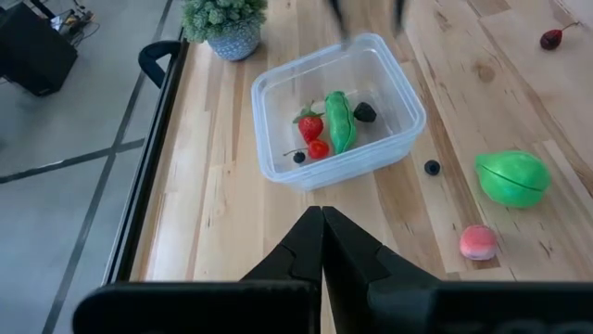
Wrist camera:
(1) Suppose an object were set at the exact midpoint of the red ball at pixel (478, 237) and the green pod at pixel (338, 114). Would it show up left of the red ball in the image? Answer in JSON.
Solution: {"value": "yes"}
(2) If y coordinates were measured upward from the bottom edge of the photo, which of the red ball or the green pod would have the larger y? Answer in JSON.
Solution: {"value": "the green pod"}
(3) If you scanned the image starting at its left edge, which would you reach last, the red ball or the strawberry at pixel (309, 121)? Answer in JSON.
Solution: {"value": "the red ball"}
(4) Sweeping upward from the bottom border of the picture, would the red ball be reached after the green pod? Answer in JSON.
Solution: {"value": "no"}
